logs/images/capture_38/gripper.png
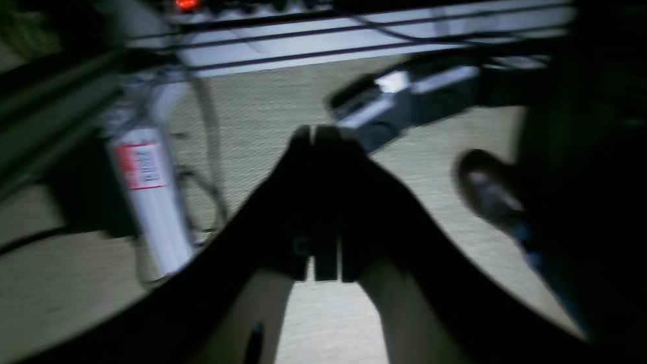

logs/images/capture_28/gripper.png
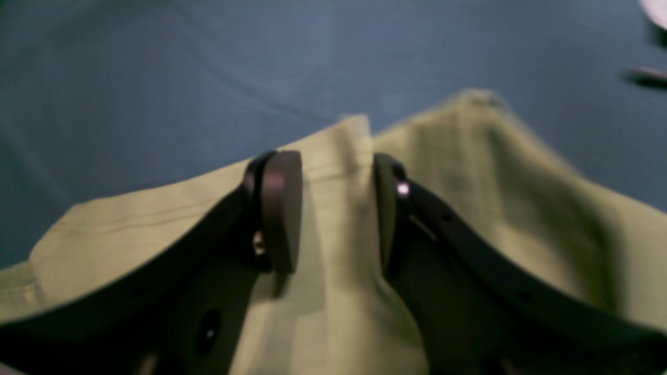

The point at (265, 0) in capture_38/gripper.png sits 46.1 centimetres from the camera.
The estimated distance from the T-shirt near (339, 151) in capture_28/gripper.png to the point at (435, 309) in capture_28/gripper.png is 7.1 centimetres.
